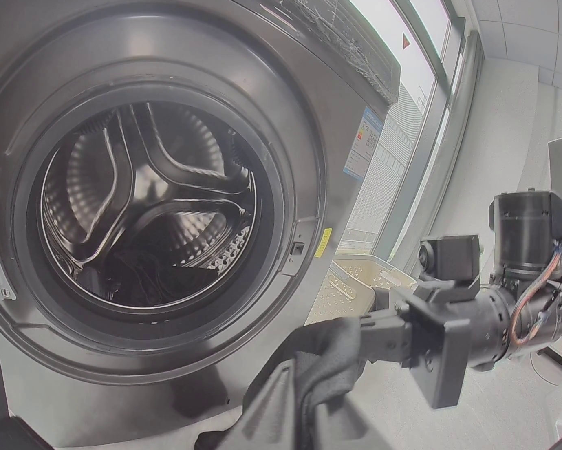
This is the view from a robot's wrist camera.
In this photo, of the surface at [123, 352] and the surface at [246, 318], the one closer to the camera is the surface at [123, 352].
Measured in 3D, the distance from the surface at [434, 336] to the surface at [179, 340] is 30.9 centimetres.
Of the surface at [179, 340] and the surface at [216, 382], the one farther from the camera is the surface at [216, 382].
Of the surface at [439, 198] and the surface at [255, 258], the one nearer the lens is the surface at [255, 258].
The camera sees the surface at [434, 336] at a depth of 8.2 centimetres.
